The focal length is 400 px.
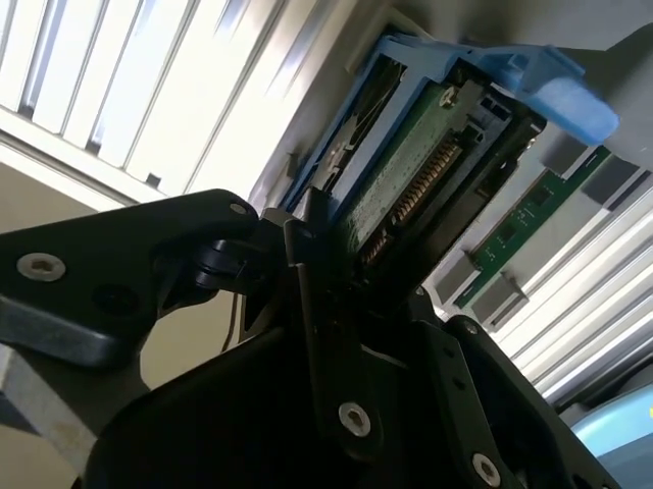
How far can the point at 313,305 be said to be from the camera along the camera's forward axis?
8.3 centimetres

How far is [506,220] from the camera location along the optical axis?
10.54 inches

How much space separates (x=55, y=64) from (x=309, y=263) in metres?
0.23

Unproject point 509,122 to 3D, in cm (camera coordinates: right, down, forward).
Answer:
(4.0, -2.8, 8.8)

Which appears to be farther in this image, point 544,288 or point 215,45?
point 544,288

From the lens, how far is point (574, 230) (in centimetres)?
27.9

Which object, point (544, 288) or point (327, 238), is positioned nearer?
point (327, 238)

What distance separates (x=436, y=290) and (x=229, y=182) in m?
0.16

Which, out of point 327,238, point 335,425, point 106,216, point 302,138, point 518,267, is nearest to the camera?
point 335,425

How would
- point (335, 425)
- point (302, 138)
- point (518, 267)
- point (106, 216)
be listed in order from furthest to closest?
point (518, 267) > point (302, 138) > point (106, 216) > point (335, 425)

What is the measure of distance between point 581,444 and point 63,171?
30.2 cm

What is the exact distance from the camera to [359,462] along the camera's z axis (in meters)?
0.06

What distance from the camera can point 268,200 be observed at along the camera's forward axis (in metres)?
0.27

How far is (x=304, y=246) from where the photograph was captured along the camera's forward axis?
10.8cm

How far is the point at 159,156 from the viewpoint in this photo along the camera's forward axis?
255mm

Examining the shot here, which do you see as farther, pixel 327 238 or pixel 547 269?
pixel 547 269

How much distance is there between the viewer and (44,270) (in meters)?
0.07

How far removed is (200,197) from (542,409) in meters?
0.10

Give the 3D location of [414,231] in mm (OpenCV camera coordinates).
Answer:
(22, -4, 99)

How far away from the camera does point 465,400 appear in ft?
0.26

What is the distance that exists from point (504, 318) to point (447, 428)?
0.24 metres

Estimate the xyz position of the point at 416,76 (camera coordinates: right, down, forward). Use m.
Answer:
(0.026, -0.051, 0.118)

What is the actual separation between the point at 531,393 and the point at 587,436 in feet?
1.05
